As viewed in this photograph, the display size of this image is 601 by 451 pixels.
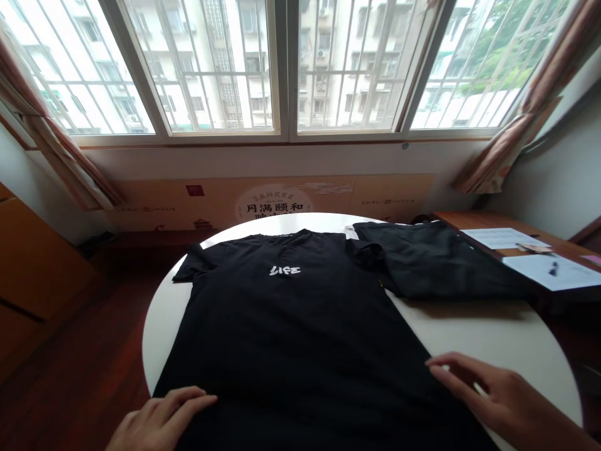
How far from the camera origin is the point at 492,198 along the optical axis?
61.63 inches

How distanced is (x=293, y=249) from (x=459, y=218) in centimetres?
138.5

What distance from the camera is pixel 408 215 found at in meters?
1.736

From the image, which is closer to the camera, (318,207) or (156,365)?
(156,365)

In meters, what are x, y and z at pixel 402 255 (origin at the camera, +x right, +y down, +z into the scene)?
(0.246, 0.098, 0.505)

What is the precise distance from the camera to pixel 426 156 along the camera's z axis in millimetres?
1435

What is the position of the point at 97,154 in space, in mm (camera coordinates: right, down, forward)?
(-1252, -582, 1146)

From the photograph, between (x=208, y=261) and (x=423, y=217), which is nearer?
(x=208, y=261)

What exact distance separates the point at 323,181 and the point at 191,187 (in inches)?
36.80

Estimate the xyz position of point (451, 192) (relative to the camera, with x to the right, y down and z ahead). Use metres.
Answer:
(1.154, -0.332, 1.637)

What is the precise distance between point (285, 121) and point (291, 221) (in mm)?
883

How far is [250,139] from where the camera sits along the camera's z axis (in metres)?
1.208

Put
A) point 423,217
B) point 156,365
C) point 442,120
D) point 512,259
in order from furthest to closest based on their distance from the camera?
point 442,120 > point 423,217 > point 512,259 > point 156,365

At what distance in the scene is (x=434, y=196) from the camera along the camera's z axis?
1647mm

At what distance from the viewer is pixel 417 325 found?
0.370 m

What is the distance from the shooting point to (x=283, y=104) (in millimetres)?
1123

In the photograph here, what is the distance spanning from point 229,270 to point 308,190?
3.673ft

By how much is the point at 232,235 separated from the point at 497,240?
132.9 centimetres

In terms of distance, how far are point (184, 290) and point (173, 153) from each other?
4.105 feet

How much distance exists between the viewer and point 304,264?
519 mm

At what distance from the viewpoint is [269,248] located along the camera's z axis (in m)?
0.577

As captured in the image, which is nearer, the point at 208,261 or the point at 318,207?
the point at 208,261

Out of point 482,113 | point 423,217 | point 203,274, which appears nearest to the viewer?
point 203,274
